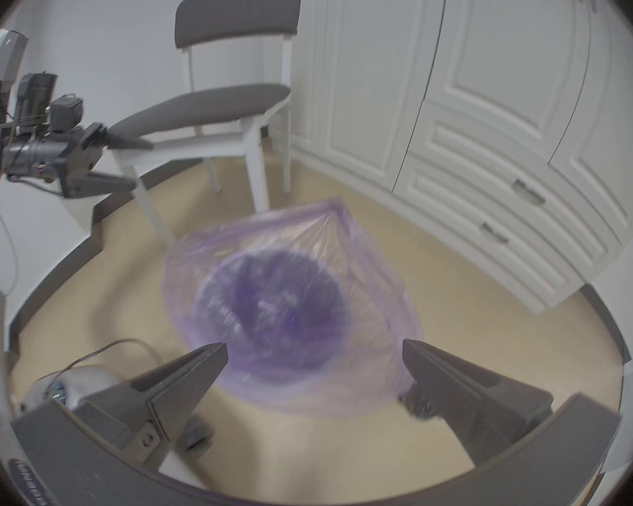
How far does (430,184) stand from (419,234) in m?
0.202

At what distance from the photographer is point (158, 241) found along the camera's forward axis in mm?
604

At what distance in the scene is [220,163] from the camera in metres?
0.972

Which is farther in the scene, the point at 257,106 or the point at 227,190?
the point at 227,190

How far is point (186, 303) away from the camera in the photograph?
0.231 m

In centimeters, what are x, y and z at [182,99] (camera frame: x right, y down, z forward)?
(-34.3, -39.3, 33.8)

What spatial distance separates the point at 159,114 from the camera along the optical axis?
247 millimetres

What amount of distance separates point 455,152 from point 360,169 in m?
0.381

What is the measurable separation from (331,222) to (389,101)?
21.22 inches

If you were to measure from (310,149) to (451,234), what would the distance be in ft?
2.401

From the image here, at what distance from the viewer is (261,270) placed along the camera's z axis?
351 mm

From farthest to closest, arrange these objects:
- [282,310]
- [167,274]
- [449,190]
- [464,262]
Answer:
[464,262], [449,190], [282,310], [167,274]

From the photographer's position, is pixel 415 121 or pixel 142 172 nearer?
pixel 415 121

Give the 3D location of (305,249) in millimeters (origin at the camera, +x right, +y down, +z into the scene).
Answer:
(-18, -5, 310)

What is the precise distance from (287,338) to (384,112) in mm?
711

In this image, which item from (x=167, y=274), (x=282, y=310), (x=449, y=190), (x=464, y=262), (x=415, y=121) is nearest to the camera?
(x=167, y=274)

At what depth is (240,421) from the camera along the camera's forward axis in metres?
0.321

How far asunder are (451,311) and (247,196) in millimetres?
880

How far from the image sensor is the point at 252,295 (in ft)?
1.225

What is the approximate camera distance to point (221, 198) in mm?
768

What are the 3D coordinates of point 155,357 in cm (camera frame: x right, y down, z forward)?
(-42.4, 27.9, 37.3)

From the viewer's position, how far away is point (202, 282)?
0.265m

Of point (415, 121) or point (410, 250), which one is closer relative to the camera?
point (415, 121)
